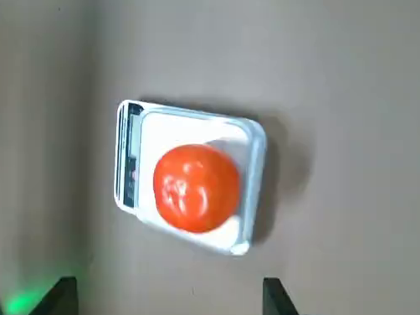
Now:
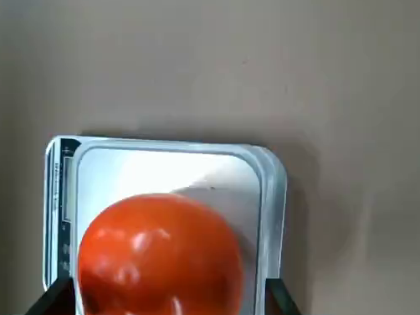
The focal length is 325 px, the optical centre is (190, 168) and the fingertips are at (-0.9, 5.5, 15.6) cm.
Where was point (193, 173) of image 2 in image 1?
[214, 133]
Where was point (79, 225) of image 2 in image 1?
[142, 159]
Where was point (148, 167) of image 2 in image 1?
[187, 127]
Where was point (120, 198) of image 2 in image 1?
[177, 145]
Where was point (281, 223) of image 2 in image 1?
[261, 166]
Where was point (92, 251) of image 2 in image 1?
[162, 172]
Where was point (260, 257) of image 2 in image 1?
[248, 184]
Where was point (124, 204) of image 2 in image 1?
[179, 149]
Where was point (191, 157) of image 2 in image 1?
[212, 124]
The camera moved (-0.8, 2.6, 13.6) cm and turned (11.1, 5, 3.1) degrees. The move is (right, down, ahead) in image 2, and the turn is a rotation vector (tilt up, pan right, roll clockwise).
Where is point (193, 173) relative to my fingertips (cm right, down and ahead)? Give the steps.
In image 1: (214, 133)
Lens distortion: small
Corrected for the turn = (214, 133) rotated by (-11.1, -5, -3.1) degrees = (185, 196)
Disparity in y = 196 − 173 = 23 px
Pixels from centre = 196 − 168 = 28 px
Depth = (focal length × move down − pixels from centre × move ahead) ÷ disparity = (325 × 2.6 − 28 × 13.6) ÷ 23 = (845 − 380.8) ÷ 23 = 464.2 ÷ 23 = 20.2 cm
Right of the camera = (x − centre x) × depth ÷ focal length = (193 − 190) × 20.2 ÷ 325 = 0.2 cm
Down from the camera = (y − centre y) × depth ÷ focal length = (173 − 168) × 20.2 ÷ 325 = 0.3 cm
From the fingertips = (right, down, depth) − fingertips = (0.2, 0.3, 20.2) − (-0.9, 5.5, 15.6) = (1.1, -5.2, 4.6) cm
Would the fingertips close on that exact spot? no
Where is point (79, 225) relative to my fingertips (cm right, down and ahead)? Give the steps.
In image 1: (142, 159)
Lens distortion: small
Corrected for the turn = (142, 159) rotated by (-11.1, -5, -3.1) degrees = (113, 226)
Disparity in x = 113 − 79 = 34 px
Pixels from centre = 113 − 190 = -77 px
Depth = (focal length × move right − pixels from centre × move ahead) ÷ disparity = (325 × (-0.8) − (-77) × 13.6) ÷ 34 = (-260 − (-1047.2)) ÷ 34 = 787.2 ÷ 34 = 23.2 cm
Right of the camera = (x − centre x) × depth ÷ focal length = (79 − 190) × 23.2 ÷ 325 = -7.9 cm
Down from the camera = (y − centre y) × depth ÷ focal length = (225 − 168) × 23.2 ÷ 325 = 4.1 cm
From the fingertips = (right, down, depth) − fingertips = (-7.9, 4.1, 23.2) − (-0.9, 5.5, 15.6) = (-7.0, -1.4, 7.6) cm
Would the fingertips close on that exact spot? no
